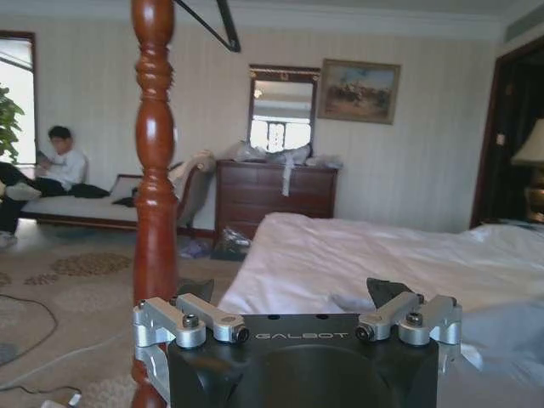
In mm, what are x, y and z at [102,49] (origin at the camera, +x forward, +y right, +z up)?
(3641, -1882, 1735)

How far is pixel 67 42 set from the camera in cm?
364.8

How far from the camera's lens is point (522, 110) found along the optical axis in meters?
3.330

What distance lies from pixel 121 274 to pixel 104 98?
2.242 meters

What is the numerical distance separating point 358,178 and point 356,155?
25.3cm

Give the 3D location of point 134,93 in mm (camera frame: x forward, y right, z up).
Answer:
(3687, -1541, 1261)

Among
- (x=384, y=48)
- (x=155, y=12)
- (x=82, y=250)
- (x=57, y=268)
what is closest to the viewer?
(x=155, y=12)

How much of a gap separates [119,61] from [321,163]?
2.494 metres

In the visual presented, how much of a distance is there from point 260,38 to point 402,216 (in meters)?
2.480

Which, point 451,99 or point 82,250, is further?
point 451,99

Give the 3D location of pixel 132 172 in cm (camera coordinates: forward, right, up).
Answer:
(380.9, -161.8, 39.8)

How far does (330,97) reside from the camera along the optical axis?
358.9 cm

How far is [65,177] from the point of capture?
357.3 cm

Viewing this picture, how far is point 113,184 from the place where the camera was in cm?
382.3

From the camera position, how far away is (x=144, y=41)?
62.5 centimetres

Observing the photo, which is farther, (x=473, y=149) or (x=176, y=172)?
(x=473, y=149)

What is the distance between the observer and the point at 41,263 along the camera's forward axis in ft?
8.553

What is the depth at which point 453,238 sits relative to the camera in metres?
1.663

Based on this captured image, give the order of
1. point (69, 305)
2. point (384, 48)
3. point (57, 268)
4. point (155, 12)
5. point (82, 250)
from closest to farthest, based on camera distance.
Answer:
point (155, 12) < point (69, 305) < point (57, 268) < point (82, 250) < point (384, 48)

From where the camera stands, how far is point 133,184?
3.650 metres

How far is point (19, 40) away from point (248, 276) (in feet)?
14.513

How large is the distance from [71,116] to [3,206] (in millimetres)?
1316
